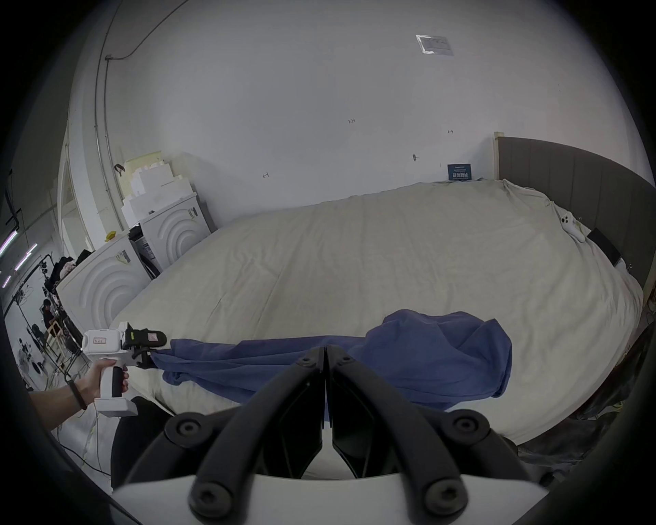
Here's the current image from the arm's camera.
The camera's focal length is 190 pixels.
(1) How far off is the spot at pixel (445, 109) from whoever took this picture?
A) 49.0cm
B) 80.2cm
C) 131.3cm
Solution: B)
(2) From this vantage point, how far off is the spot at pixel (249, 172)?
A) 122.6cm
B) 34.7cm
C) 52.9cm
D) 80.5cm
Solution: A)
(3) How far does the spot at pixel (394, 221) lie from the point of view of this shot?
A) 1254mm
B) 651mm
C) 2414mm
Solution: B)
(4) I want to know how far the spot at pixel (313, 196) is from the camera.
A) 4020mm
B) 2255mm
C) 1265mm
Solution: C)
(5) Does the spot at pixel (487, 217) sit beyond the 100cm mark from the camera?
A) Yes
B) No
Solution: B)
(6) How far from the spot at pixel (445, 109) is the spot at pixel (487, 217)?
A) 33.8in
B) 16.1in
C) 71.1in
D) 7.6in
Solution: A)
